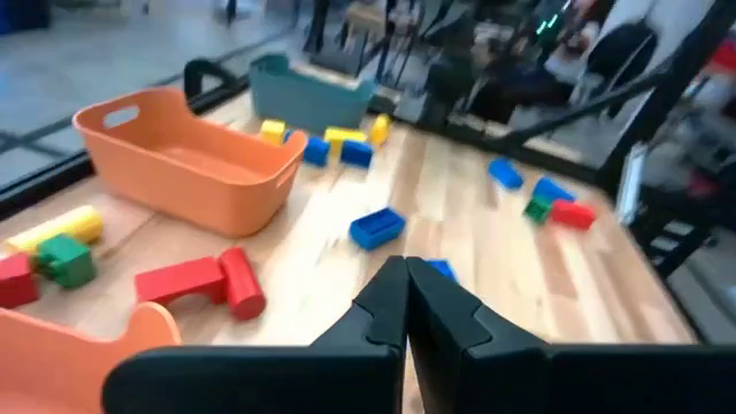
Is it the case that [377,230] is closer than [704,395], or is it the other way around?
[704,395]

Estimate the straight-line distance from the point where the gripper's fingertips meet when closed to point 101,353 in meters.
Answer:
0.194

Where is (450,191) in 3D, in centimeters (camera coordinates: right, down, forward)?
(11.7, -2.8, 55.2)

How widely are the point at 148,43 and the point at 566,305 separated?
3.411m

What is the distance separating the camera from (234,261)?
12.67 inches

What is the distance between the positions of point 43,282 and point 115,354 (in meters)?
0.156

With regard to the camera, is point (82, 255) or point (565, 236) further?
point (565, 236)

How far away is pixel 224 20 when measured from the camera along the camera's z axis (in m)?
3.731

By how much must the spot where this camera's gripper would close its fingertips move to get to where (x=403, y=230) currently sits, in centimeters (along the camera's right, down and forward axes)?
(2.8, 0.5, 33.7)

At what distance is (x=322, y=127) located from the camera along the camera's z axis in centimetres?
62.6

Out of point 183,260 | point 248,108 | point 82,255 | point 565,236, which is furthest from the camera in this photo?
point 248,108

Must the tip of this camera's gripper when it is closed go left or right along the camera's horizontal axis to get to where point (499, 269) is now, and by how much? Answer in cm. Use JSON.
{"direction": "right", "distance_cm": 14.1}

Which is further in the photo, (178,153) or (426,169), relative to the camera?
(426,169)

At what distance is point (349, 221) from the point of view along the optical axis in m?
0.443

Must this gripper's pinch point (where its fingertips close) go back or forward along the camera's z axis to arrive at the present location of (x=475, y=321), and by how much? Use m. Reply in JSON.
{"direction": "back", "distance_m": 0.043}

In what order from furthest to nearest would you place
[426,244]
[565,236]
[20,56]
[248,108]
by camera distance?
[20,56] > [248,108] > [565,236] > [426,244]

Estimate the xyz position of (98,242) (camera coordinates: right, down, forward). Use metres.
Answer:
(-0.250, 0.029, 0.337)

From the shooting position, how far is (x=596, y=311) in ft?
1.378

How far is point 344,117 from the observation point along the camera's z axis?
2.002 ft

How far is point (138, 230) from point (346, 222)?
21.3 centimetres

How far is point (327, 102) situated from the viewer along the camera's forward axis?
1.961 feet

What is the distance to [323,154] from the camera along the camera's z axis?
522 millimetres

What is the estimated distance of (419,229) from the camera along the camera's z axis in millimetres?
462

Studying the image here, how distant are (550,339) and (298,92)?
48.8 cm

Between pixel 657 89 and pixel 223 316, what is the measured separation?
0.839m

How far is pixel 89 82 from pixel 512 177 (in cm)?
257.1

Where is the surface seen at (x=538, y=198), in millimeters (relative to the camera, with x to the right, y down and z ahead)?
(252, -18, 558)
